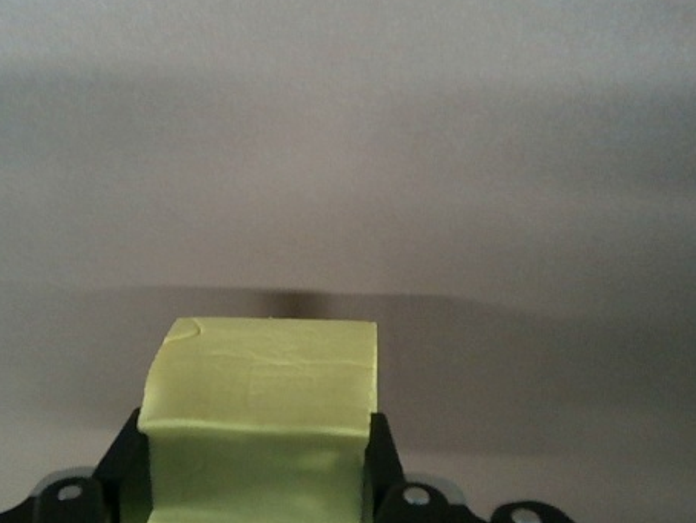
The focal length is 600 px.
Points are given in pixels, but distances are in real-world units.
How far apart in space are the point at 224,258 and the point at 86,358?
0.252 ft

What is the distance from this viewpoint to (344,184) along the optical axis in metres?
0.212

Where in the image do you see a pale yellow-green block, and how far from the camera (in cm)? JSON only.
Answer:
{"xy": [261, 398], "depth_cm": 15.2}

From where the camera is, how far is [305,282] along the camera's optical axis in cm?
22.7

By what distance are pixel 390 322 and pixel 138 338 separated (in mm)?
101

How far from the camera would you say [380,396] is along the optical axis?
24.4 cm

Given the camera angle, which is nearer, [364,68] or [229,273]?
[364,68]

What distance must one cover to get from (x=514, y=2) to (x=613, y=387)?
0.490 feet

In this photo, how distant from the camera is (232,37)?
0.635 ft

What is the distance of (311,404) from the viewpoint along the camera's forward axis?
0.496 feet

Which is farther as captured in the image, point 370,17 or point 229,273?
point 229,273

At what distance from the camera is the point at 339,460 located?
0.469ft

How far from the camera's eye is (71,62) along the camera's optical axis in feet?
0.643

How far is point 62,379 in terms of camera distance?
24.5 cm

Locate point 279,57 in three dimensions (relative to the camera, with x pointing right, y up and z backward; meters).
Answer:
(-0.023, 0.069, -0.196)

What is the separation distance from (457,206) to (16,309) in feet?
0.589

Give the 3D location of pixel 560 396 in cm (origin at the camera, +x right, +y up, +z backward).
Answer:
(8.3, -5.3, -24.3)

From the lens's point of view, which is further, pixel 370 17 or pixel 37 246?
pixel 37 246
